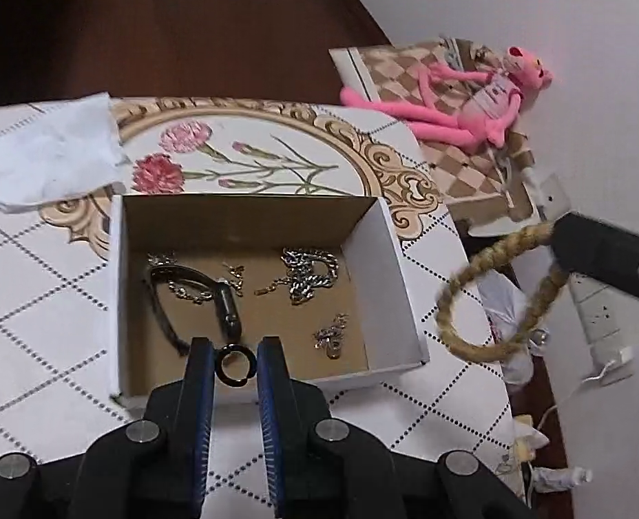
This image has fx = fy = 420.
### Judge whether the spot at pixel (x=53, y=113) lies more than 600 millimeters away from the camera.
nope

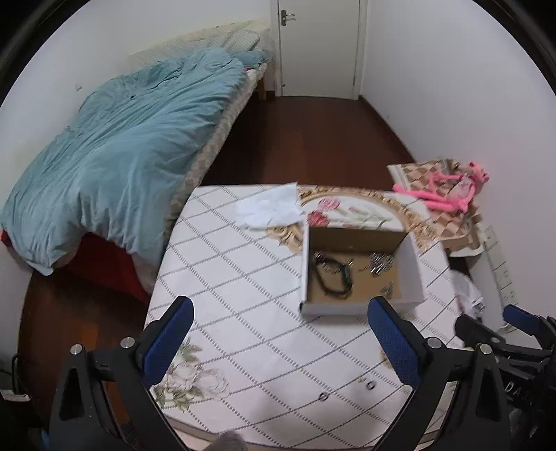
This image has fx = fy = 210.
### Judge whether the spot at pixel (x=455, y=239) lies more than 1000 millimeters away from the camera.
nope

